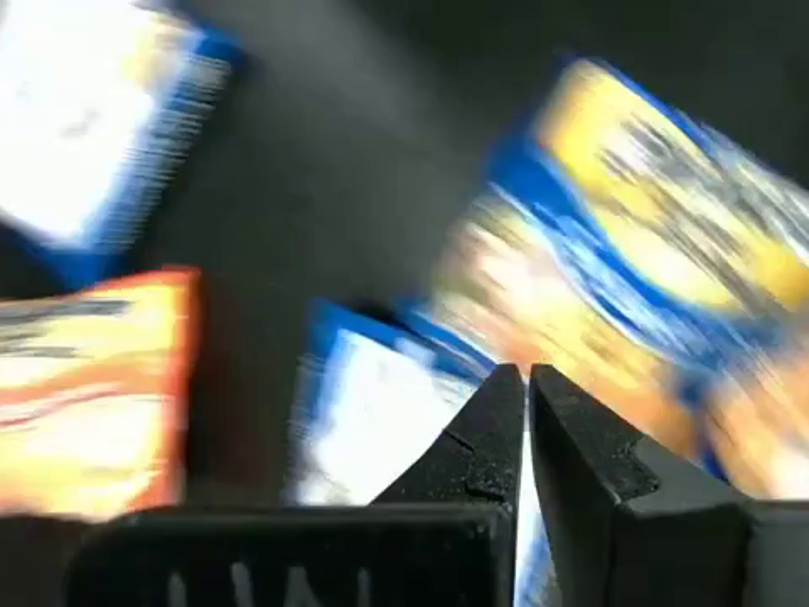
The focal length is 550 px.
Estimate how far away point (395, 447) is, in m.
0.206
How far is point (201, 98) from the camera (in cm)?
25.7
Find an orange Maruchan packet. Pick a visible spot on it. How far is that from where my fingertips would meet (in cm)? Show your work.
Where the fingertips would meet: pixel (536, 394), depth ≈ 10.9 cm
Orange Maruchan packet: pixel (68, 363), depth ≈ 24.4 cm
Ahead = object depth - fingertip depth = 24.4 - 10.9 = 13.5 cm
Right of the fingertips ≈ -19.7 cm
Down from the fingertips ≈ 1.0 cm
Straight-line distance = √(ahead² + right² + down²) = √(13.5² + (-19.7)² + 1.0²) = 23.9 cm
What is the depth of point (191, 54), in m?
0.240
